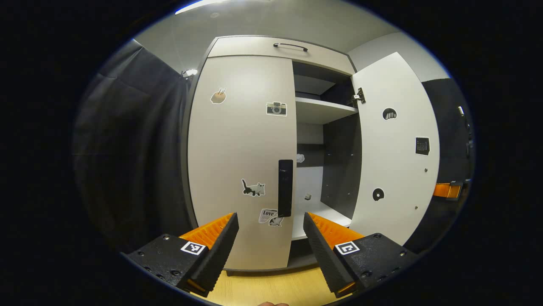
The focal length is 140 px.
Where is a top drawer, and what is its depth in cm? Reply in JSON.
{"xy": [319, 56], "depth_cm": 32.2}
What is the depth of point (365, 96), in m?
0.32
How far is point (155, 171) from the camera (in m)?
0.61
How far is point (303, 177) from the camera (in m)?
0.63
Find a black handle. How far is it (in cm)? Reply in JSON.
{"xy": [285, 162], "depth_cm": 26.5}
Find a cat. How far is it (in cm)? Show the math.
Pixel: (255, 190)
Endpoints: (243, 186), (265, 191)
Apparent size = sqrt((265 - 243)**2 + (191 - 186)**2) = 23 px
Physical size ~ 4.9 cm
Distance = focal length * physical size / apparent size = 140 * 4.9 / 23 = 29.8 cm
